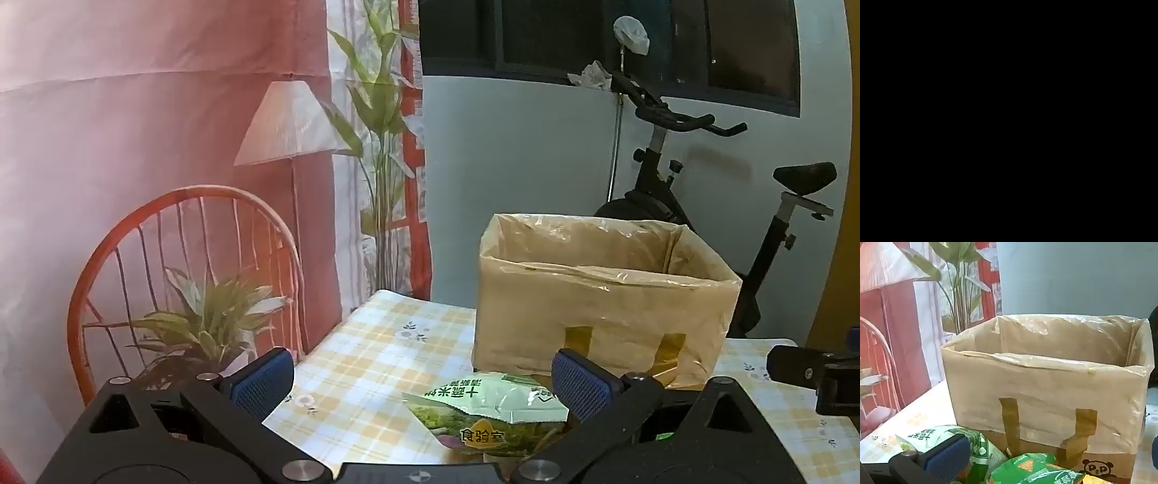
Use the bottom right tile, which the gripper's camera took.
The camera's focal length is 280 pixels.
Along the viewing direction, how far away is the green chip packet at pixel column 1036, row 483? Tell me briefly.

Somewhere near 0.290 m.

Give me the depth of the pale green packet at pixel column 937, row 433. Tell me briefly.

I'd estimate 0.395 m.

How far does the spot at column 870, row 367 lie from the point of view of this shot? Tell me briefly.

Looks like 0.656 m.

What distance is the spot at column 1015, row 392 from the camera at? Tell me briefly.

Around 0.393 m.

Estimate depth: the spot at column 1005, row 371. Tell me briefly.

0.384 m or so.

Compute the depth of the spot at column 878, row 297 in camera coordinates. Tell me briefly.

It's 0.644 m away.

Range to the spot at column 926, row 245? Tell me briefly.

Estimated at 0.730 m.

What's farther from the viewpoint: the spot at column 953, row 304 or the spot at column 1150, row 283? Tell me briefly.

The farther one is the spot at column 1150, row 283.

